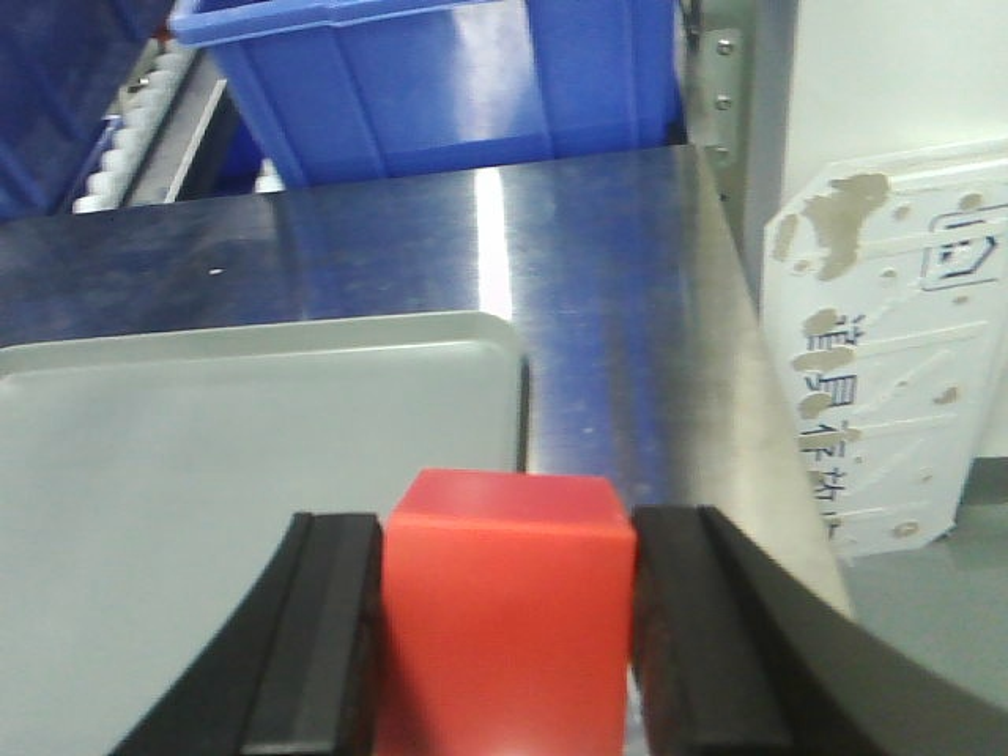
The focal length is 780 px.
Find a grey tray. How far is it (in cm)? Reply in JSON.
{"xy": [163, 455], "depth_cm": 40.7}
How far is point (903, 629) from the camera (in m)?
1.077
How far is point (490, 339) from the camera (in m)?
0.427
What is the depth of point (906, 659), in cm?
7.9
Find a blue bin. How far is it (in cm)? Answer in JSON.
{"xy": [355, 90], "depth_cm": 56.1}
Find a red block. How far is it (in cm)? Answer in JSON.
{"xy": [509, 567], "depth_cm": 9.9}
